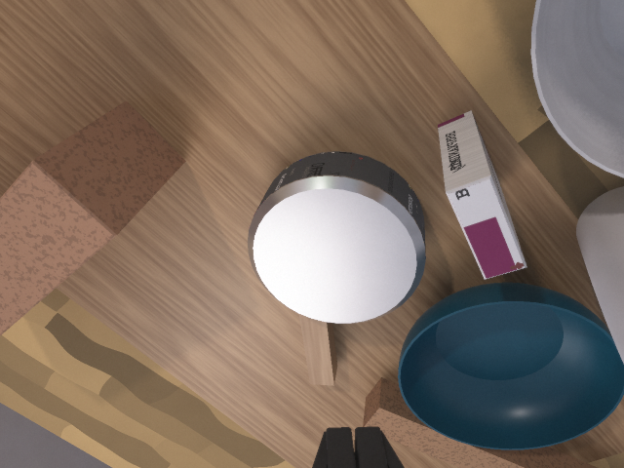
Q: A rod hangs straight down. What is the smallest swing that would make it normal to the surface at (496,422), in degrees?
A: 67
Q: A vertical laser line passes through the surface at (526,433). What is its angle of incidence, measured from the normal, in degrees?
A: 81
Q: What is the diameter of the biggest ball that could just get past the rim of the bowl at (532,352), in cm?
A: 10.6
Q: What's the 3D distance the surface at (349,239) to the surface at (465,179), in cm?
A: 6.8
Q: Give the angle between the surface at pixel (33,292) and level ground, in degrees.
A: 0
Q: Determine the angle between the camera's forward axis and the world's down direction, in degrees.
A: 34
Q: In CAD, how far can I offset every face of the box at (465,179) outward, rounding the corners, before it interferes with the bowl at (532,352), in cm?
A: 3.6
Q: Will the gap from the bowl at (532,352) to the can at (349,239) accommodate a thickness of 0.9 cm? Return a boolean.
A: True
